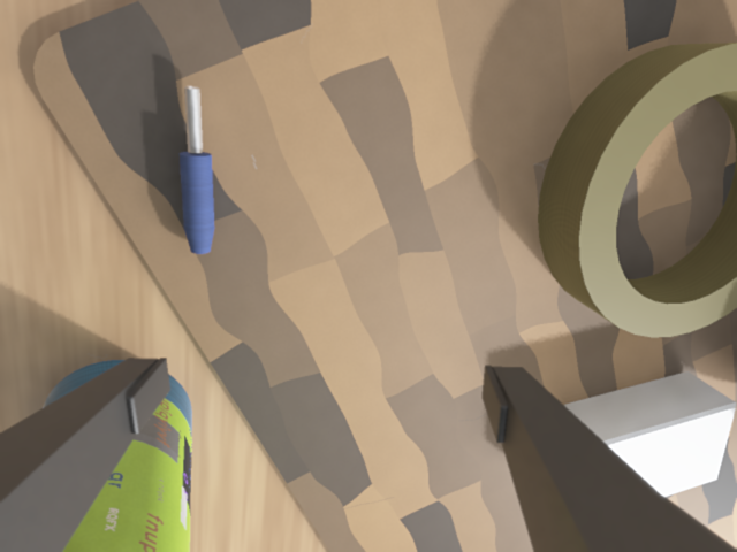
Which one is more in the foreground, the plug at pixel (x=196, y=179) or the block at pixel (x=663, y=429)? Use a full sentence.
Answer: Comparing how far the plug at pixel (x=196, y=179) and the block at pixel (x=663, y=429) are from the camera, the nearer is the plug.
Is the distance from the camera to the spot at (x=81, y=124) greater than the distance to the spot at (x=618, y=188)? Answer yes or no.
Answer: no
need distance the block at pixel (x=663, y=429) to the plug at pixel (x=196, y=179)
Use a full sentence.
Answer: The straight-line distance between the block at pixel (x=663, y=429) and the plug at pixel (x=196, y=179) is 20.5 centimetres.
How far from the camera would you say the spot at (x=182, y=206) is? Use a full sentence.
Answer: The camera sees the spot at (x=182, y=206) at a depth of 15.6 centimetres.
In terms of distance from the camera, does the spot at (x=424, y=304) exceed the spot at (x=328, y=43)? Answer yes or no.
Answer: yes
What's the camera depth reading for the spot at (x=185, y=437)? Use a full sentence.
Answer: The camera sees the spot at (x=185, y=437) at a depth of 16.2 centimetres.
